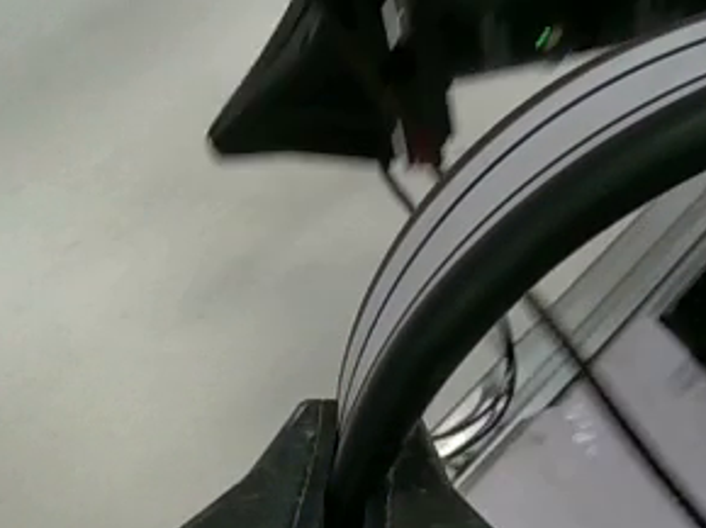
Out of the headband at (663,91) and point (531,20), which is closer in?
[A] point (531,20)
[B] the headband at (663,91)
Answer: B
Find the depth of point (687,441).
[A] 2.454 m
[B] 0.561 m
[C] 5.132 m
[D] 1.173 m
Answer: B
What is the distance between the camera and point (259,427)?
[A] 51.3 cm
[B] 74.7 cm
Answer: A
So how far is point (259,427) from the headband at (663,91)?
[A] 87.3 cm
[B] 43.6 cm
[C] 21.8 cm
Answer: B
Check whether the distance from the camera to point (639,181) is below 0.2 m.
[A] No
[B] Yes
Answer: B
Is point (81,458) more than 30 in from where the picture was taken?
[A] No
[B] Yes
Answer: A
